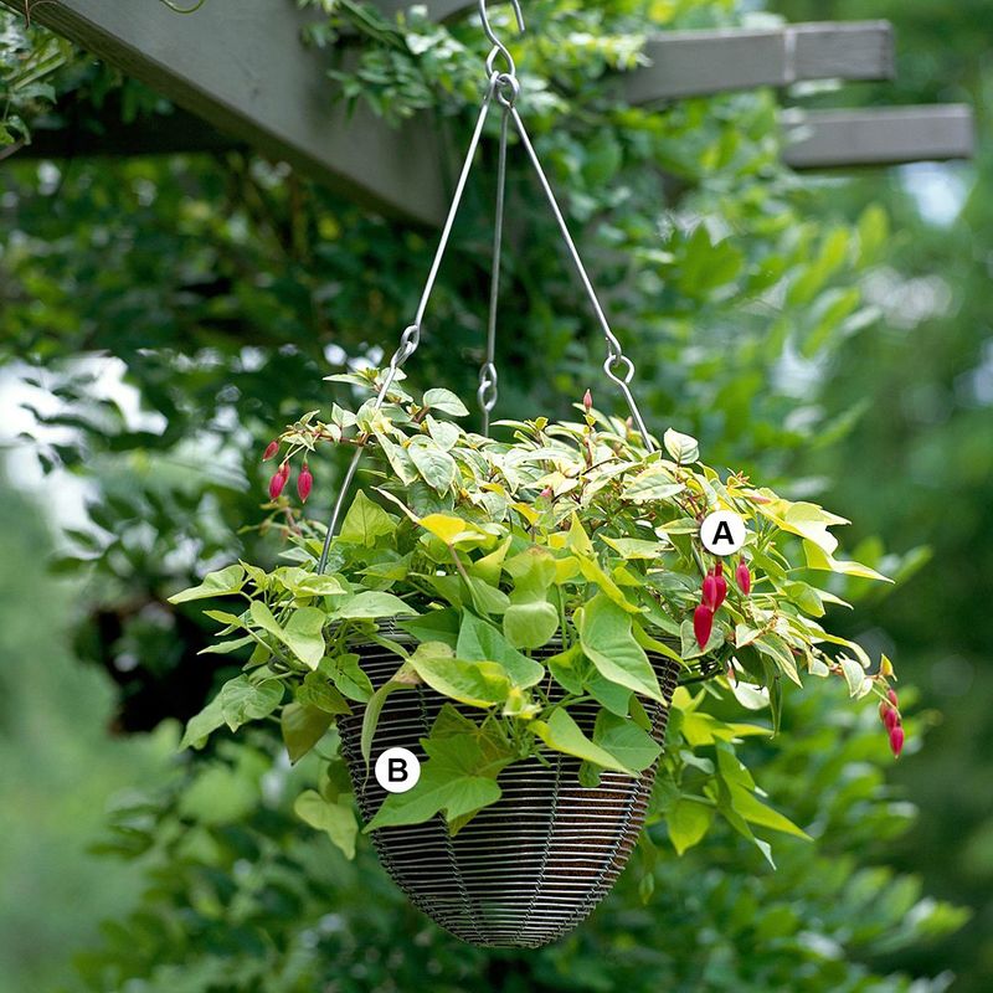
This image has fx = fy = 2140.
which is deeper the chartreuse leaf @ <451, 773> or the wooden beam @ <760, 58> the wooden beam
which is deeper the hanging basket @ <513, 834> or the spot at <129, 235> the spot at <129, 235>
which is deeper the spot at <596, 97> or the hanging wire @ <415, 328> the spot at <596, 97>
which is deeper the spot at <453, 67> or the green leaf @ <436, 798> the spot at <453, 67>
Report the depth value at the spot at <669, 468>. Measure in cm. 184.8 cm
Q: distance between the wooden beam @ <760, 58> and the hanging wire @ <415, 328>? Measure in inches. 39.8 in
